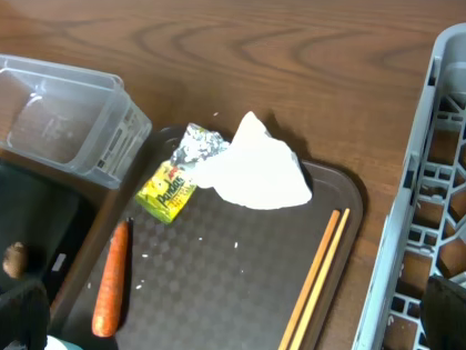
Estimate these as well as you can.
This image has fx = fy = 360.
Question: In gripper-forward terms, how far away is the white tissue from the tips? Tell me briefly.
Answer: Roughly 30 centimeters ahead of the tips.

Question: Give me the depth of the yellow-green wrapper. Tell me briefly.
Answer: Around 45 centimeters.

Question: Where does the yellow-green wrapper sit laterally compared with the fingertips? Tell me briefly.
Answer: Maybe 9 centimeters left.

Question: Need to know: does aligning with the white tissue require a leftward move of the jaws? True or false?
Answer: False

